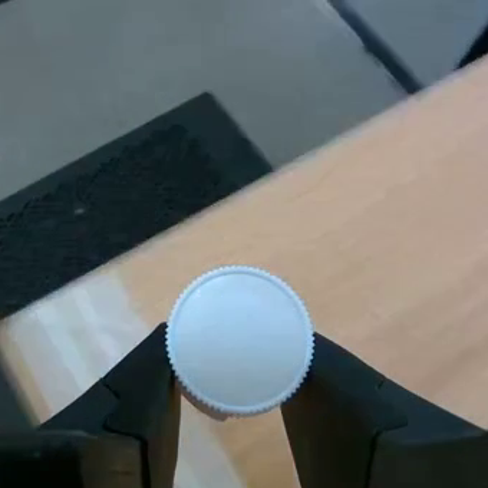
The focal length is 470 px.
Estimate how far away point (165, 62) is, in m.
1.432
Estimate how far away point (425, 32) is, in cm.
146.2
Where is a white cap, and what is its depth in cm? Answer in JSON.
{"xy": [240, 342], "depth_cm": 8.4}
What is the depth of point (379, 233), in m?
0.185
